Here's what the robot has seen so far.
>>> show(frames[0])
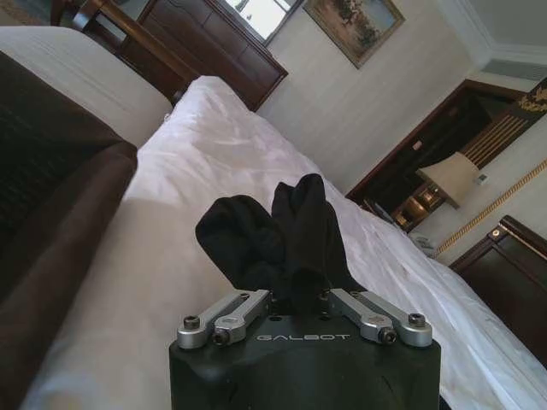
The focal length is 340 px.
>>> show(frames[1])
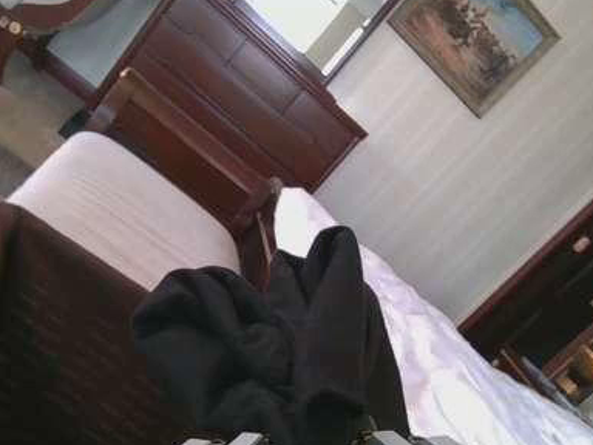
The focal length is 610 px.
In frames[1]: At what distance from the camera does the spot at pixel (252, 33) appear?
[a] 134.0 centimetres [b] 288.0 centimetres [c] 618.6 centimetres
b
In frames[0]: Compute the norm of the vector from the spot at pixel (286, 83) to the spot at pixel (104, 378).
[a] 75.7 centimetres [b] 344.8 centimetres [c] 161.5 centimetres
b
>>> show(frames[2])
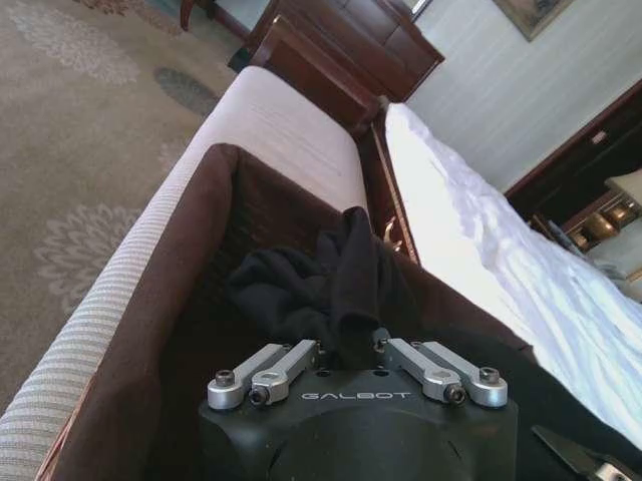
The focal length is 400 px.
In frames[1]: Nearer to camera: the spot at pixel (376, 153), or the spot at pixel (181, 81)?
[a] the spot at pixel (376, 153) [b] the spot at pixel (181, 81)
b
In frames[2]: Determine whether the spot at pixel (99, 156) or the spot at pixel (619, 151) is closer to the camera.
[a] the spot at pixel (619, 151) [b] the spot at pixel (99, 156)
b
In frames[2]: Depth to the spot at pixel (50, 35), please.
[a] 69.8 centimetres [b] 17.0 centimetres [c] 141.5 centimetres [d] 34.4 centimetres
c
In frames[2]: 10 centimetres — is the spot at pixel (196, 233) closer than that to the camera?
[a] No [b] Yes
a
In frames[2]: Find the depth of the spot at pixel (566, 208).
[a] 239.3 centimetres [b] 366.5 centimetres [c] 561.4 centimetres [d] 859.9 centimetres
b
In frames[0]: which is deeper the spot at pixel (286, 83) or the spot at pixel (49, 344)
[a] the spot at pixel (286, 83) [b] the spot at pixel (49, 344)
a
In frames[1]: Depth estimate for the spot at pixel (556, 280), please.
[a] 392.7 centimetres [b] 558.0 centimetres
a
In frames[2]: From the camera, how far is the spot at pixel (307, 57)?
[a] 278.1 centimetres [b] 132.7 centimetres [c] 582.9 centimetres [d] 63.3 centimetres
b
